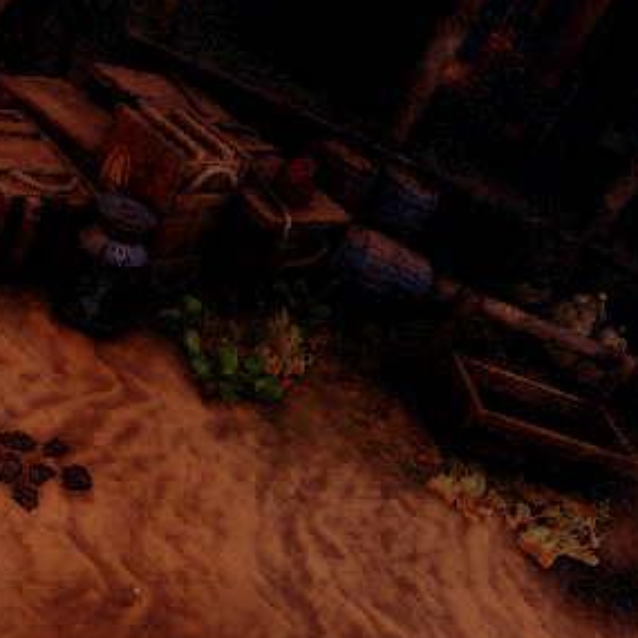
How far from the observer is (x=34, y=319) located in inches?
165

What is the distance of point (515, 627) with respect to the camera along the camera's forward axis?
3.99 meters

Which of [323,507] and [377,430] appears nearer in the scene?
[323,507]

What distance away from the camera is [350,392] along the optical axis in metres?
5.23

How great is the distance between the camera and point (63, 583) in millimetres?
2837

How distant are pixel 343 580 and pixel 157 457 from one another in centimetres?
120

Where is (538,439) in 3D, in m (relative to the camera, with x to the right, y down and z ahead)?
(1.53, 0.89, 5.07)

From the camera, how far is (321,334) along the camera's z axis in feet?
18.3

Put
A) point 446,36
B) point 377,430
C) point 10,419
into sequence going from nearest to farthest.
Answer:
point 10,419
point 377,430
point 446,36

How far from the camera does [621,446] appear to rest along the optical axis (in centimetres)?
552

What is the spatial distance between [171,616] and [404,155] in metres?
5.18

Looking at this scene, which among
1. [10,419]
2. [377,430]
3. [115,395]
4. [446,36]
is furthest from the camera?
[446,36]

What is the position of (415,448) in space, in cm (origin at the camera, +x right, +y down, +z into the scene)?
(67, 95, 503)

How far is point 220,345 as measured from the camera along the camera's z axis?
4832mm

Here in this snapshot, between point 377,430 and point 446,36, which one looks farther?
point 446,36

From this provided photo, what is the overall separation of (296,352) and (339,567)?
6.01ft

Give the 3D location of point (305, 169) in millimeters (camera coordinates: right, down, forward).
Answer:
(-110, -963, 5157)

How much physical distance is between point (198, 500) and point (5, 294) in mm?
1771

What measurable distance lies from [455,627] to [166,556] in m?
1.68

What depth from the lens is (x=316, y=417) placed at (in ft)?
15.7

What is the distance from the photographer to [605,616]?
4.48m

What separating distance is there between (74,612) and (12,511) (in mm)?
568
